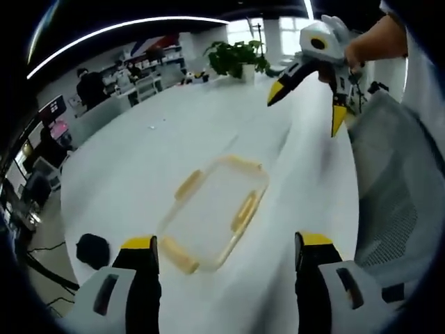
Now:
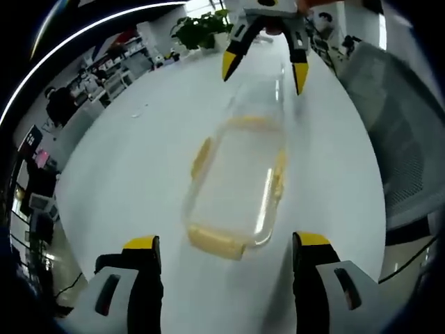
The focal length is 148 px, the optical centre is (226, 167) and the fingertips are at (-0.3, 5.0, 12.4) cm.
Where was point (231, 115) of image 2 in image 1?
[227, 153]
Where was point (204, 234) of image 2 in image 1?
[170, 246]
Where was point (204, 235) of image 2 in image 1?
[170, 247]
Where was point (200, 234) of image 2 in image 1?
[167, 246]
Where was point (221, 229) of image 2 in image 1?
[183, 246]
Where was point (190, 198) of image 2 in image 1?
[168, 217]
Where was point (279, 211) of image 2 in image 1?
[239, 245]
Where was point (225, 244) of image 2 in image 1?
[182, 258]
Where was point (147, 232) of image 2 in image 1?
[137, 232]
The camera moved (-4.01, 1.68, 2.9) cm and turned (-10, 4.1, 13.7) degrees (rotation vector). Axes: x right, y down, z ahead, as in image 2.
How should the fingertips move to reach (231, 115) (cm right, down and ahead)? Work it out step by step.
Match in image 1: (227, 153)
Lens distortion: small
Without the rotation = (227, 153) rotated by (10, -4.1, -13.7) degrees = (210, 128)
Disparity in x = 210 - 231 = -21 px
Pixels from centre = 210 - 226 = -16 px
Depth = (focal length × move right - pixels from centre × move ahead) / disparity = (148 × (-4.01) - (-16) × 2.9) / (-21) = (-593.48 - (-46.4)) / (-21) = -547.08 / (-21) = 26.1 cm
Right of the camera ≈ 1.0 cm
Down from the camera ≈ -9.5 cm
From the fingertips = (right, down, depth) - fingertips = (1.0, -9.5, 26.1) - (-0.3, 5.0, 12.4) = (1.3, -14.5, 13.7) cm
Would the fingertips close on that exact spot? no
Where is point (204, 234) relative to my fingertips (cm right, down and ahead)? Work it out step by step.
Match in image 1: (170, 246)
Lens distortion: too large to triangulate
Depth by eye ≈ 15.2 cm
Right of the camera ≈ -2.5 cm
Down from the camera ≈ 7.4 cm
From the fingertips = (right, down, depth) - fingertips = (-2.5, 7.4, 15.2) - (-0.3, 5.0, 12.4) = (-2.2, 2.4, 2.8) cm
Would the fingertips close on that exact spot? no
